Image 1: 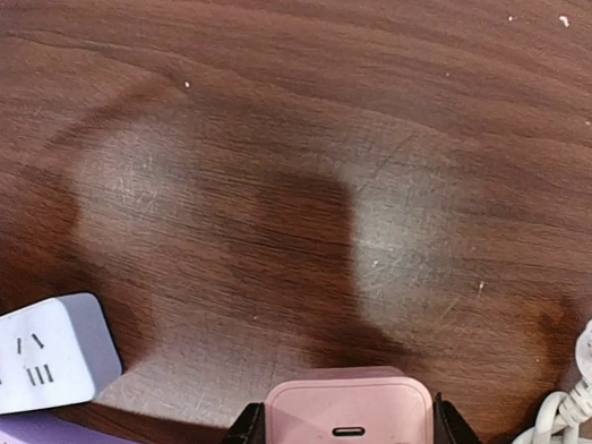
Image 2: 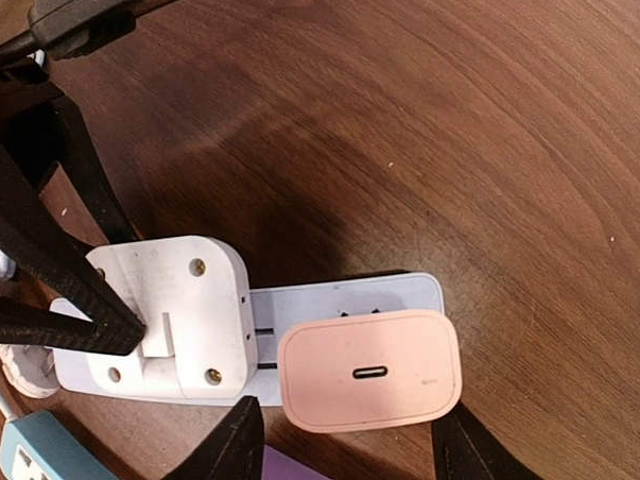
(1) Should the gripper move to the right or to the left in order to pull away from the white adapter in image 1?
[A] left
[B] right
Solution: B
